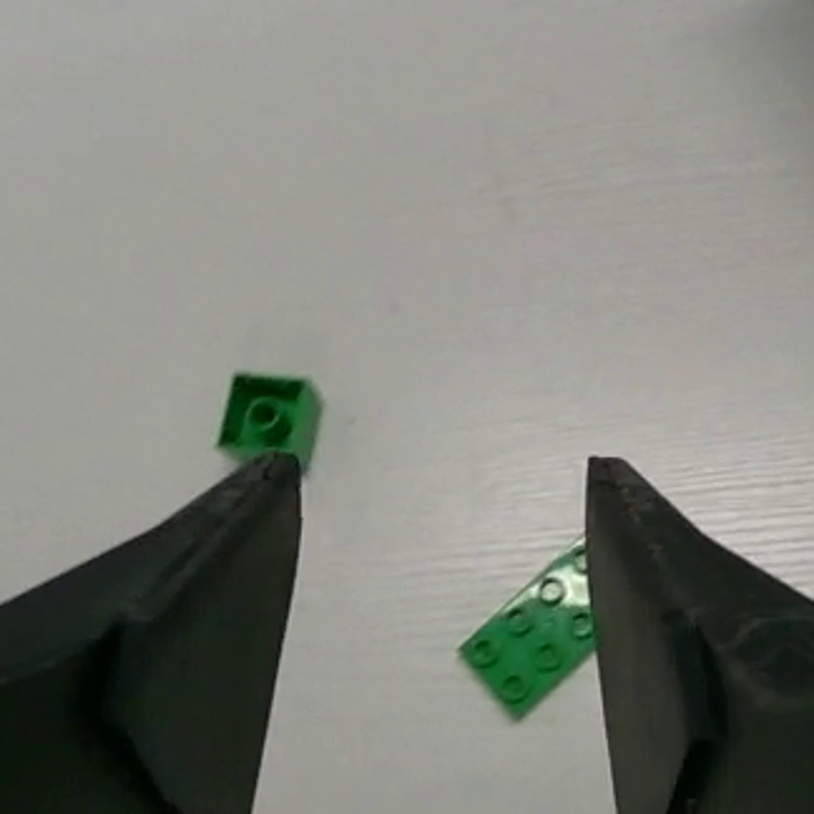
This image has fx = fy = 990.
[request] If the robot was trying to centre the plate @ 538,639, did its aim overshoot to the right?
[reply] no
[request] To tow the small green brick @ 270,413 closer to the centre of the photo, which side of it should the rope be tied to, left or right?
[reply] right
